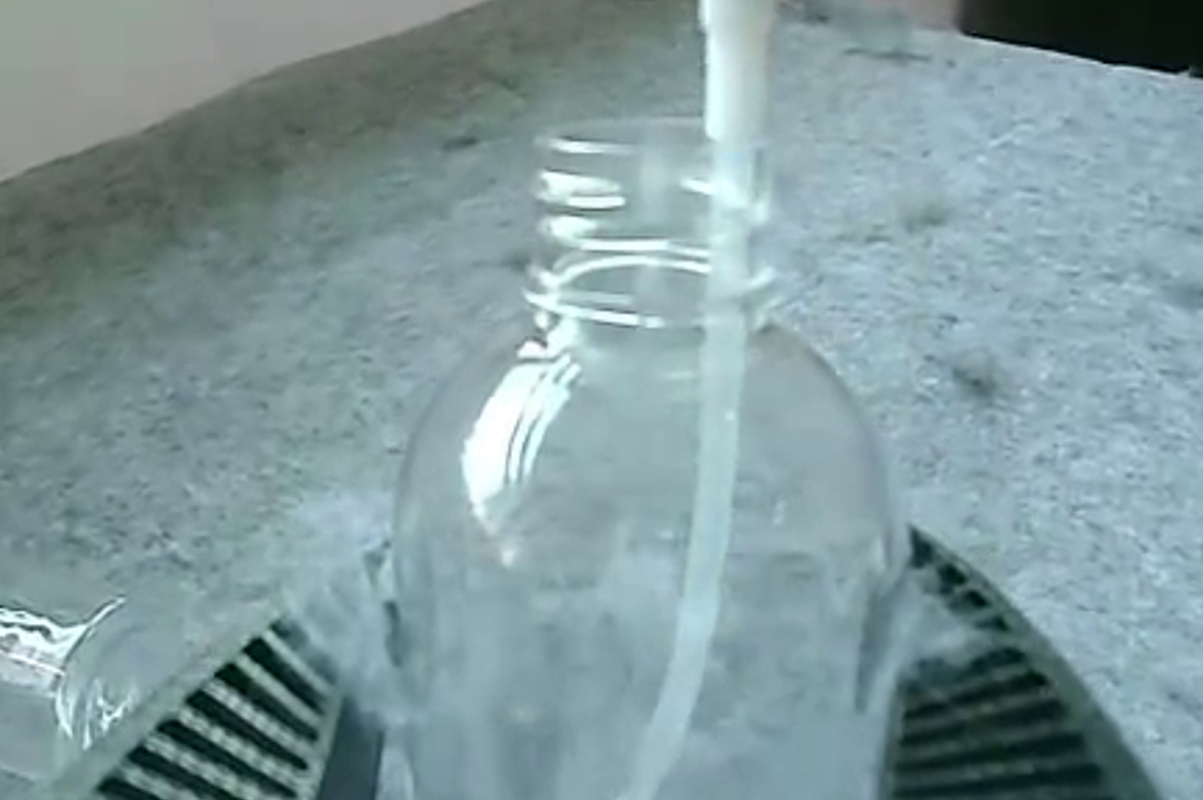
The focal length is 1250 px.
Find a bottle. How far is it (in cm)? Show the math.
Location: (643, 756)
Opposite edges: (395, 580), (901, 580)
Span in the image = 901 - 395 = 506 px
Actual span ~ 4.9 cm
Depth = focal length * actual span / span in the image = 1250 * 4.9 / 506 = 12.1 cm
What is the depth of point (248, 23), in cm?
55.7
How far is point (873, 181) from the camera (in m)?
0.483
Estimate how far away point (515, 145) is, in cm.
52.2
